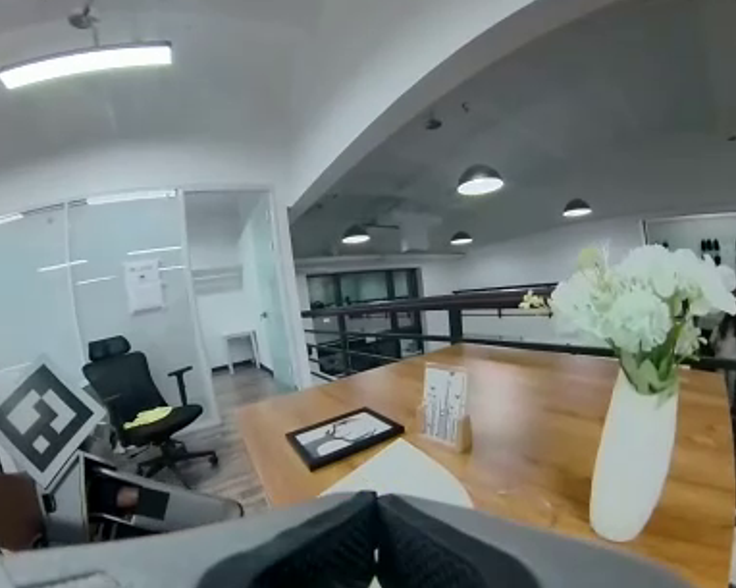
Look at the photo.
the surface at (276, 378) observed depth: 145.7 in
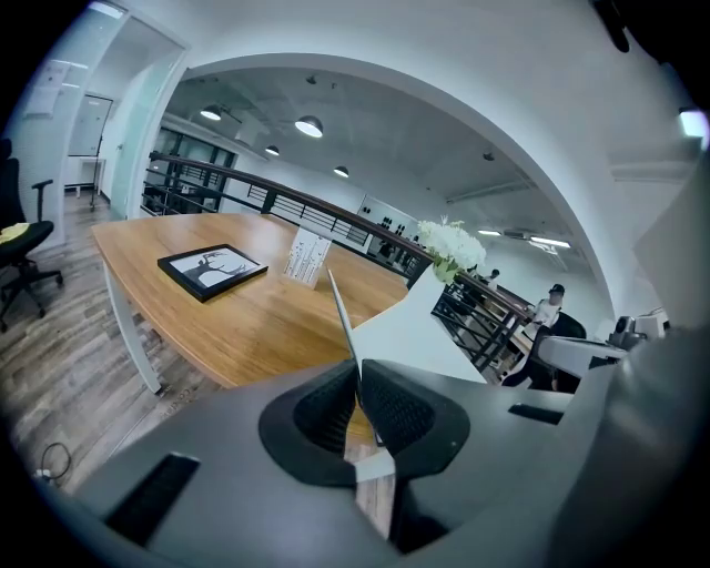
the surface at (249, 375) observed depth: 6.6 in
